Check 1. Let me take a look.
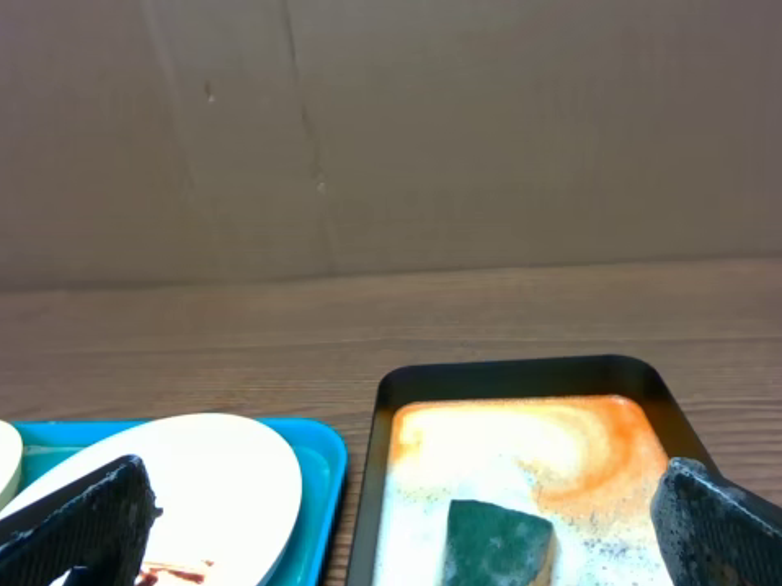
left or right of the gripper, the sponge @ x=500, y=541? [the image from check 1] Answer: Looks like right.
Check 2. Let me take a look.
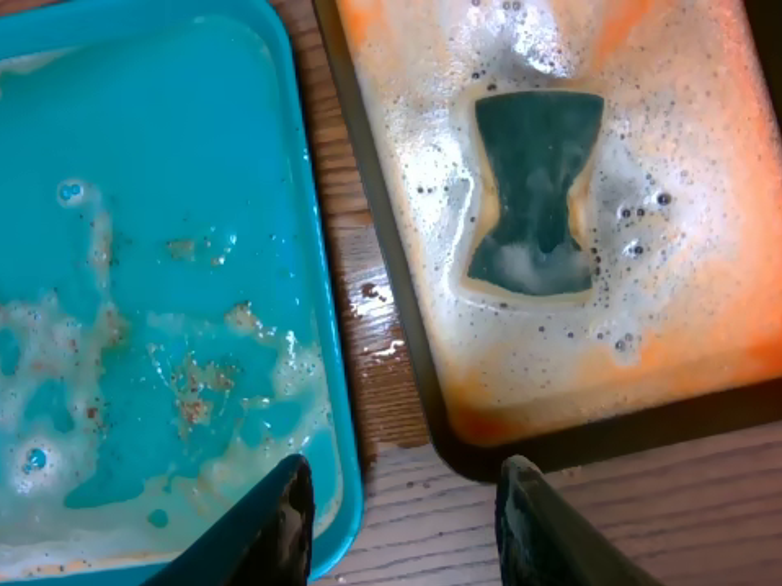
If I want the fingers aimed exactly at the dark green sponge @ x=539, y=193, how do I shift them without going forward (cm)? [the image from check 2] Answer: Translate 5.9 centimetres to the right and 1.4 centimetres up.
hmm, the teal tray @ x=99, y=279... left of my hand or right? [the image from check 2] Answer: Should be left.
